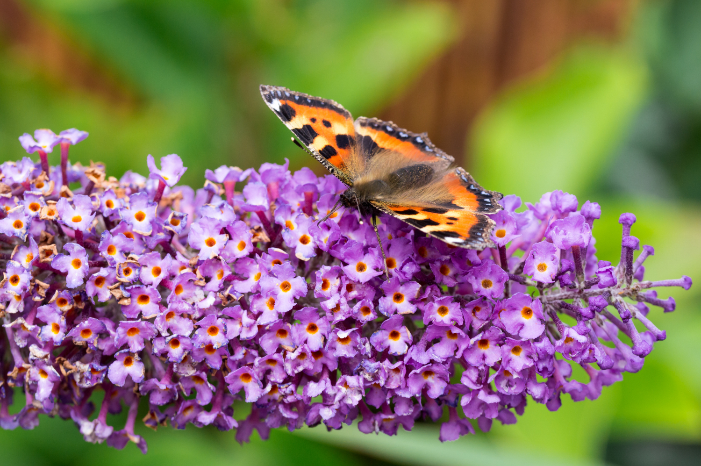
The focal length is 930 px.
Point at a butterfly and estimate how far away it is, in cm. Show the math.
Location: (390, 171)
Edges: (260, 89), (493, 244)
Apparent size = √((493 − 260)² + (244 − 89)²) = 280 px
Real size ≈ 5.0 cm
Depth = focal length × real size / apparent size = 930 × 5.0 / 280 = 16.6 cm
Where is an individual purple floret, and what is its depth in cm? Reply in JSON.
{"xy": [72, 264], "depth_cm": 14.9}
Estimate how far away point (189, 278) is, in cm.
14.9
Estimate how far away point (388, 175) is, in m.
0.171
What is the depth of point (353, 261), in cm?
14.9
